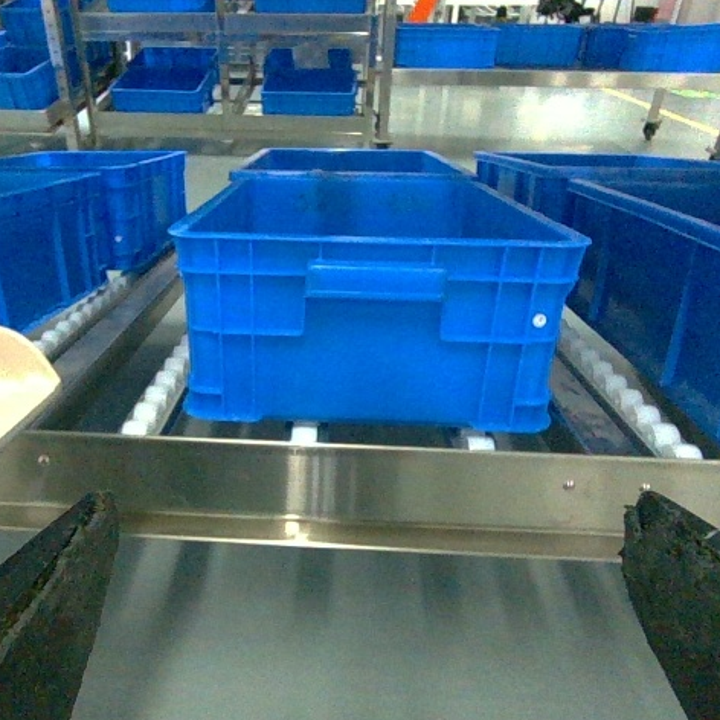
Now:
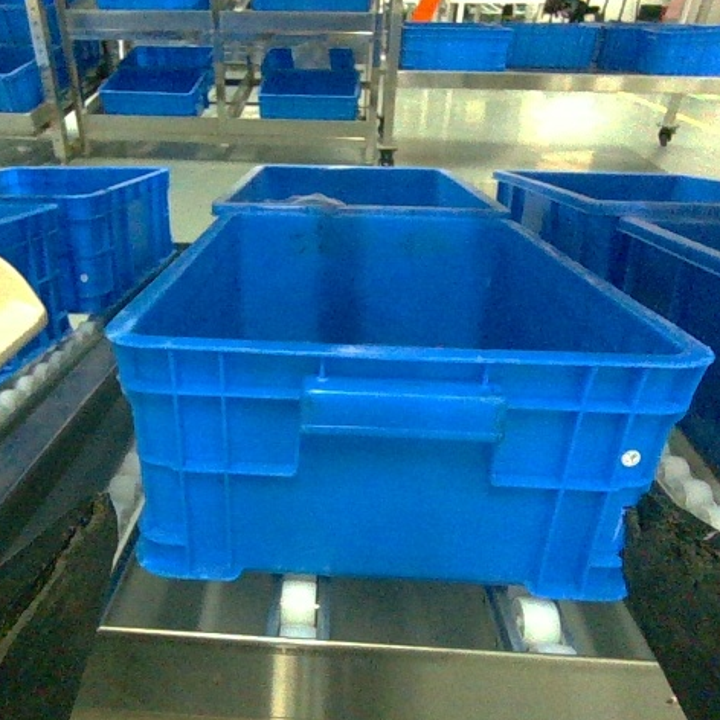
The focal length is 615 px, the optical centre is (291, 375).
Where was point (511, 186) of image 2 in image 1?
[487, 163]
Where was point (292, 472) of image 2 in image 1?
[299, 331]
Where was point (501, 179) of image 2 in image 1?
[479, 158]
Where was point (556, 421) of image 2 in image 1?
[483, 291]
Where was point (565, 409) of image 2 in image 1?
[489, 280]
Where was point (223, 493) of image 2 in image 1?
[250, 351]
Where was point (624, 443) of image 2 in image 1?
[532, 306]
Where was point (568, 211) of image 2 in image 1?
[529, 178]
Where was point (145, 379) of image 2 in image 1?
[196, 264]
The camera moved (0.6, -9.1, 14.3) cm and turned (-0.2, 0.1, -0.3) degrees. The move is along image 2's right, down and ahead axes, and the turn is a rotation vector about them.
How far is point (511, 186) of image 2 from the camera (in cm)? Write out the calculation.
Same point in image 1: (487, 163)
Lens distortion: small
With the camera's turn undone = (487, 163) rotated by (0.2, -0.1, 0.3) degrees = (487, 162)
Parallax in x = 487 - 511 = -24 px
Pixels from centre = 487 - 291 = 196 px
Depth = (focal length × move right - pixels from centre × move ahead) / parallax = (615 × 0.6 - 196 × 14.3) / (-24) = (369 - 2802.8) / (-24) = -2433.8 / (-24) = 101.4 cm
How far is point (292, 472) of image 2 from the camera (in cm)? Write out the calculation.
Same point in image 1: (299, 331)
Lens distortion: small
With the camera's turn undone = (299, 331) rotated by (0.2, -0.1, 0.3) degrees = (298, 329)
Parallax in y = 329 - 472 = -143 px
Pixels from centre = 329 - 375 = -46 px
Depth = (focal length × move down - pixels from centre × move ahead) / parallax = (615 × (-9.1) - (-46) × 14.3) / (-143) = (-5596.5 - (-657.8)) / (-143) = -4938.7 / (-143) = 34.5 cm
